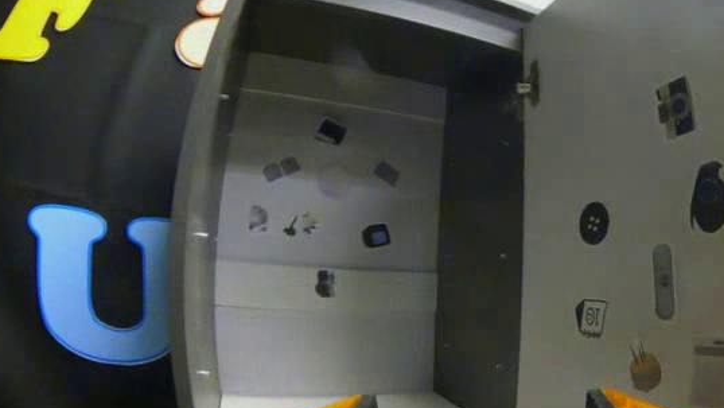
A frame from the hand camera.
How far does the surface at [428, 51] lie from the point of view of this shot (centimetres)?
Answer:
55.8 centimeters
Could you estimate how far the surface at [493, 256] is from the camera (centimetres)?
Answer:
52.7 centimeters
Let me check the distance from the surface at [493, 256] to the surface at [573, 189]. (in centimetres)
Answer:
18.3 centimeters
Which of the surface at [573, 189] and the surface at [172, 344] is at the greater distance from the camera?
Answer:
The surface at [573, 189]
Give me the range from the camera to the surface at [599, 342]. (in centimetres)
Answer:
31.1 centimeters
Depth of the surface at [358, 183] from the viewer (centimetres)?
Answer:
70.7 centimeters
